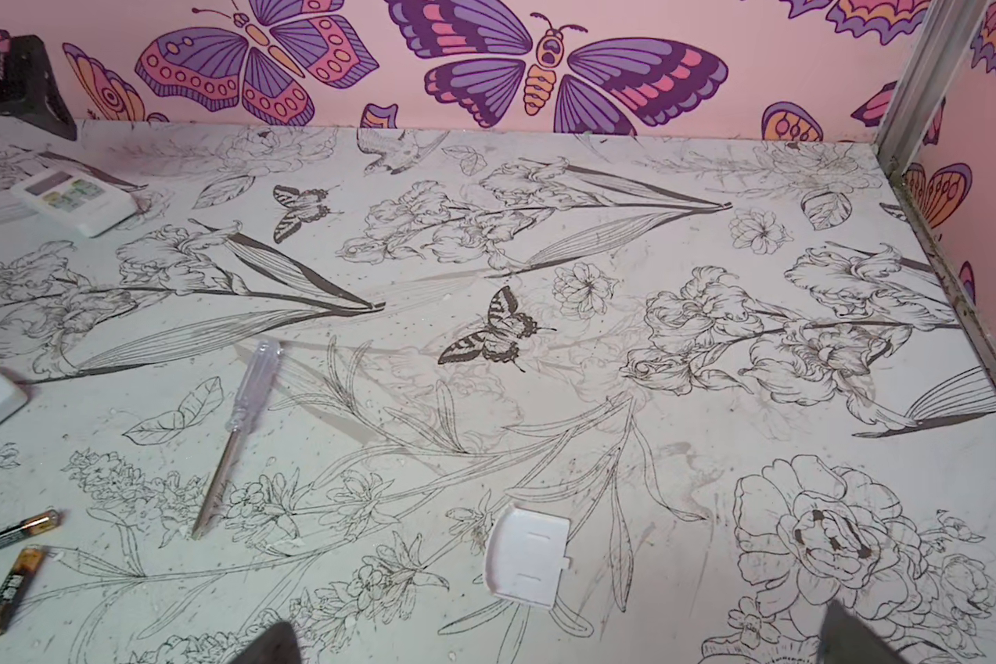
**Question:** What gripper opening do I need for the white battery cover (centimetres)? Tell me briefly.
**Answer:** Approximately 4.7 centimetres.

